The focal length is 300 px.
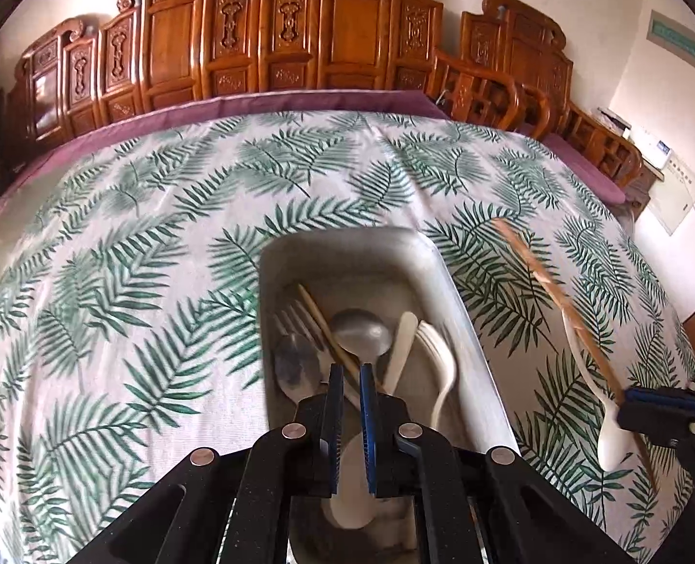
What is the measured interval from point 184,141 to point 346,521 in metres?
0.537

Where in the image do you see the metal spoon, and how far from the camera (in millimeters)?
(360, 337), 209 millimeters

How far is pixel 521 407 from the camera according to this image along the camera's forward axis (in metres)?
0.188

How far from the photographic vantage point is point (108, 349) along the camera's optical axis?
0.182 metres

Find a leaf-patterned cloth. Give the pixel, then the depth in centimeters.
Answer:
(135, 285), 22.4 centimeters

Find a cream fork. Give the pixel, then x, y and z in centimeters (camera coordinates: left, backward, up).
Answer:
[437,351], at (-6.2, -19.6, -4.8)

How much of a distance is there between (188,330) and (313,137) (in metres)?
0.341

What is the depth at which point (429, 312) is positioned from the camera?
0.712 ft

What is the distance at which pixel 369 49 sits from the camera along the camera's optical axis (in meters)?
0.893

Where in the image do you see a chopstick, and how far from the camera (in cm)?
[323,328], 20.9 cm

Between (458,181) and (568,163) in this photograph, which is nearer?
(458,181)

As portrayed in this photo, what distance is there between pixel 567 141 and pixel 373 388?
5.708 feet

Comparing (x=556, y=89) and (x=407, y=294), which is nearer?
(x=407, y=294)

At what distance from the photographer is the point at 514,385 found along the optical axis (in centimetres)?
20.0

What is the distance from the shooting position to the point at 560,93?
40.04 inches

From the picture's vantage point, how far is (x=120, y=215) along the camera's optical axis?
0.283 m

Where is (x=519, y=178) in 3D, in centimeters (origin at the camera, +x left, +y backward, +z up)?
(-29.2, -42.6, 18.2)

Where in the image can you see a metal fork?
[294, 318]

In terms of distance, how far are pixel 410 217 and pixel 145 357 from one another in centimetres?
28.5

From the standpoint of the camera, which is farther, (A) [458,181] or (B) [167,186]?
(A) [458,181]

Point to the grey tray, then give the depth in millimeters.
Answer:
(446, 313), 193 millimeters

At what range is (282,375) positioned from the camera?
7.29 inches

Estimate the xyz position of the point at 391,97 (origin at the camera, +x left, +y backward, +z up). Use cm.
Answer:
(-15.6, -93.1, 67.8)
